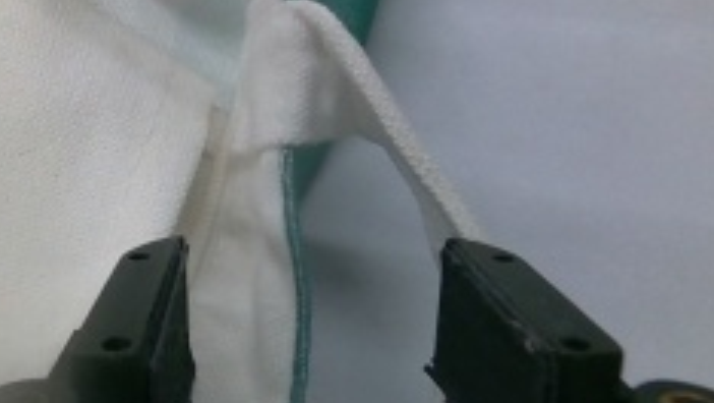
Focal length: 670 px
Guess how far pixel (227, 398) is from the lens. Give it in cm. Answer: 8.5 cm
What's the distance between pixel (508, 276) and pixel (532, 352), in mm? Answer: 16 mm
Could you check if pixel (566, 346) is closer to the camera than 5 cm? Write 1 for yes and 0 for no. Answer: 0
